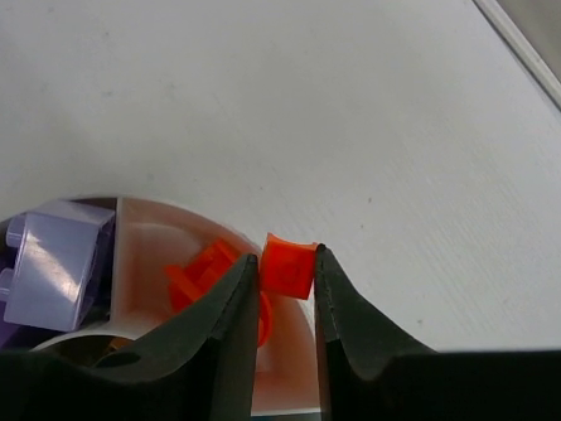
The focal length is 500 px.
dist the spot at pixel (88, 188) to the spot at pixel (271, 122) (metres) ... 0.10
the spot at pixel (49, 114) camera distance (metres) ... 0.26
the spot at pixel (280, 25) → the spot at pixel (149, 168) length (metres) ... 0.11
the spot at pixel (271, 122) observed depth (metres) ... 0.28
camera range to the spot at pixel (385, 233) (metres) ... 0.29
